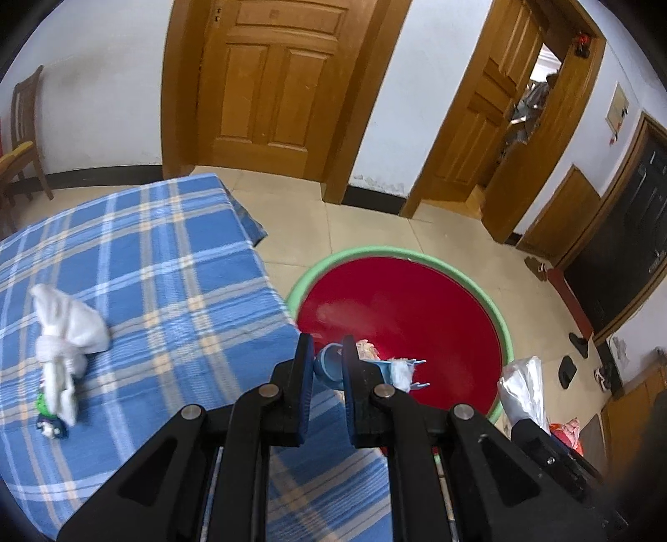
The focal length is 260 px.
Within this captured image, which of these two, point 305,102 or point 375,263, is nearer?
point 375,263

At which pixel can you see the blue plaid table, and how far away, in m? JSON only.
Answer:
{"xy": [167, 271], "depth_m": 0.185}

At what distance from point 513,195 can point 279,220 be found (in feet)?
5.462

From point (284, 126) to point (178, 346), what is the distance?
4.444 feet

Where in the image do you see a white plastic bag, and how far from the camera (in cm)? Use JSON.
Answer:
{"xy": [523, 392], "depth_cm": 11.6}

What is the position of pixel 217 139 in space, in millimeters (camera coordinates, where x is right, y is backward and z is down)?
(-634, -1192, -764)

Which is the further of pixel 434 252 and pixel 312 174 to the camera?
pixel 312 174

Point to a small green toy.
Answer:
(46,413)

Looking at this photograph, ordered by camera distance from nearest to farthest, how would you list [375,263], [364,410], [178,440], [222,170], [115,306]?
[178,440] < [364,410] < [115,306] < [375,263] < [222,170]

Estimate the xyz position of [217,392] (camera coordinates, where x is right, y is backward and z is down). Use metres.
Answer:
(-0.071, -0.138, 0.073)

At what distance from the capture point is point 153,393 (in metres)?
0.122

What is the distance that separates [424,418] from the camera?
6.8 cm

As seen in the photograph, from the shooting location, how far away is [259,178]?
4.380 feet

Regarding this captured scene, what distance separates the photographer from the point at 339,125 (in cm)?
115.3

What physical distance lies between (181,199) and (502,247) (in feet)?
6.650

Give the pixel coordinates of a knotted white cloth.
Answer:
(63, 334)

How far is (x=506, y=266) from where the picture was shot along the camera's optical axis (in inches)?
57.42

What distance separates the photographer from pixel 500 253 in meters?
1.548

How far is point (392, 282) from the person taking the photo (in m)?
0.324

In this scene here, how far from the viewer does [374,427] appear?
0.214 ft

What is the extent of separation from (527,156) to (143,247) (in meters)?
2.131
